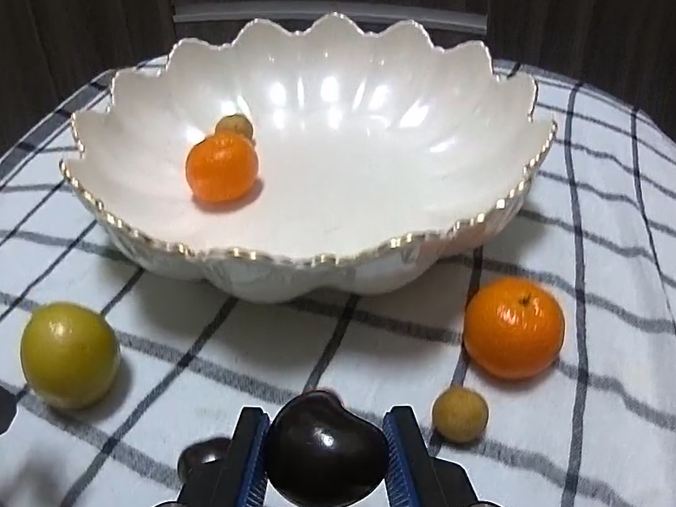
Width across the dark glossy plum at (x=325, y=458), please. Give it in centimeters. approximately 2.7 centimeters
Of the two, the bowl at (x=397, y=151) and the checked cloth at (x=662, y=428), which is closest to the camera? the checked cloth
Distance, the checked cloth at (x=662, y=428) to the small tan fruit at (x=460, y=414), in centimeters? approximately 10.0 centimeters
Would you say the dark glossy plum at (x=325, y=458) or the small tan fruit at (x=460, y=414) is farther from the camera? the small tan fruit
